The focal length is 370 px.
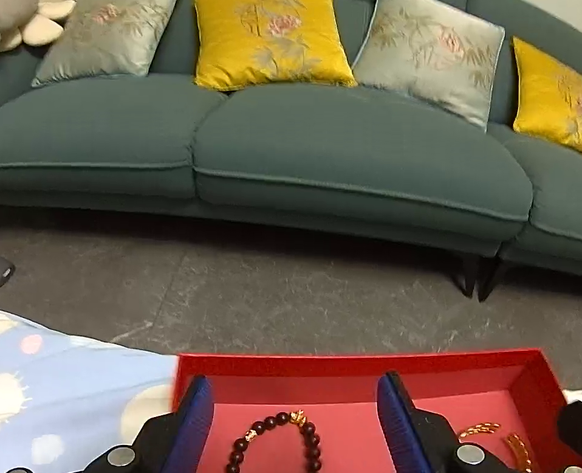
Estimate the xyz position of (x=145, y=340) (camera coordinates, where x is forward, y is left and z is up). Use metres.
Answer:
(0.701, 0.296, -0.204)

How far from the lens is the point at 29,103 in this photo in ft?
2.478

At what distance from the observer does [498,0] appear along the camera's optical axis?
1008 millimetres

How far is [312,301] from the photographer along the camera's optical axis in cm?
84.5

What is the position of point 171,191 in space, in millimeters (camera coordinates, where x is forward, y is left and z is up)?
(721, 237, 93)

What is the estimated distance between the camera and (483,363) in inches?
8.25

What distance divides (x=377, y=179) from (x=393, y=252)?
41.5cm

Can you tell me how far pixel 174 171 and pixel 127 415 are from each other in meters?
0.564

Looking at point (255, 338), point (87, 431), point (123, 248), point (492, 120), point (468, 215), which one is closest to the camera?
point (87, 431)

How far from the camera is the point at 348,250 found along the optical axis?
1016 mm

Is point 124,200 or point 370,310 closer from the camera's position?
point 124,200

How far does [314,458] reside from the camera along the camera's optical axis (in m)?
0.182

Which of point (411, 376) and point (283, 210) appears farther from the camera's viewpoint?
point (283, 210)

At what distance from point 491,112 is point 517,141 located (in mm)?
208

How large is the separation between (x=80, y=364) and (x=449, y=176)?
67.0cm

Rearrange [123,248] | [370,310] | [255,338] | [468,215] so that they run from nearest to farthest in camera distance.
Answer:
[468,215] → [255,338] → [370,310] → [123,248]

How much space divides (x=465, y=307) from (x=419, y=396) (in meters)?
0.748

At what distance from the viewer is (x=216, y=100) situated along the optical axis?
80.8 cm

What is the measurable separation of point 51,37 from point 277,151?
933 millimetres

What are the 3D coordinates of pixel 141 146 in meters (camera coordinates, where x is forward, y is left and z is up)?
(0.673, 0.285, 0.180)

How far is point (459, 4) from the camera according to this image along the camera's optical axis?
1047 millimetres

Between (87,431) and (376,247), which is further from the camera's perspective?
(376,247)

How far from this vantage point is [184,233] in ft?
3.298
